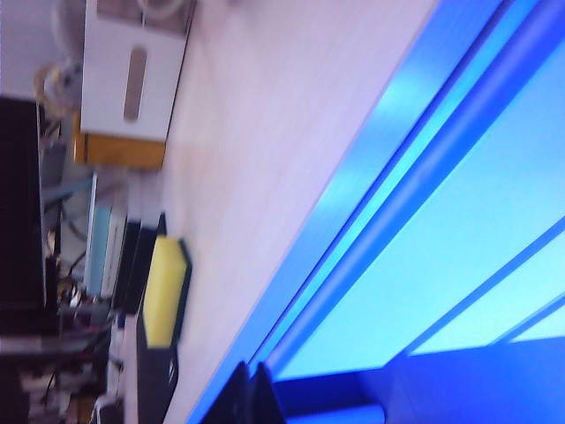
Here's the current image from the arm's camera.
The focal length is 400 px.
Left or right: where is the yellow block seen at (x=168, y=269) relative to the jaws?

Left

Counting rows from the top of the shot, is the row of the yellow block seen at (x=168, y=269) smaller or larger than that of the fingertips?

Smaller

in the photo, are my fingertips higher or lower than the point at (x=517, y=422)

Higher

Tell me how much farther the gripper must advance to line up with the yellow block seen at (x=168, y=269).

Roughly 10.3 in

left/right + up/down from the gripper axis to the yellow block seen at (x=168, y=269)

Left by 4.8 in, then down by 7.5 in

